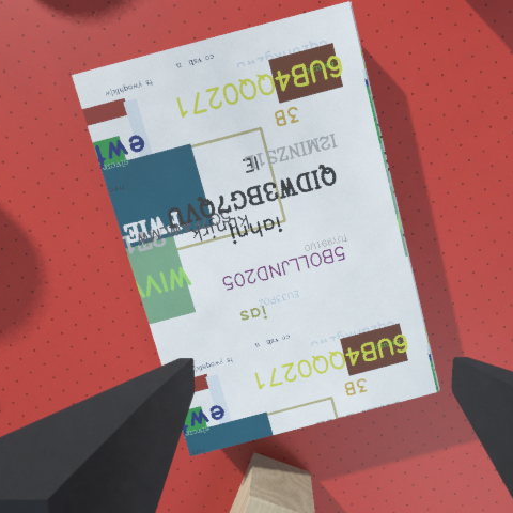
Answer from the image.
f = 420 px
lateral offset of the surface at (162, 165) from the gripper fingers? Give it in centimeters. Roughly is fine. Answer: 7 centimeters left
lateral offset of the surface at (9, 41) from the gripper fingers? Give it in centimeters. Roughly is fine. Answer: 16 centimeters left
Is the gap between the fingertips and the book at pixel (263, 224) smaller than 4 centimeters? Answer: nope
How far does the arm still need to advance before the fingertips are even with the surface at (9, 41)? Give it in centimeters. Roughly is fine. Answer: 11 centimeters
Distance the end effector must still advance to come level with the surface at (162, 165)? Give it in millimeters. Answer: 80 millimeters
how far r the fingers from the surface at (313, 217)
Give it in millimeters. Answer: 93 millimeters
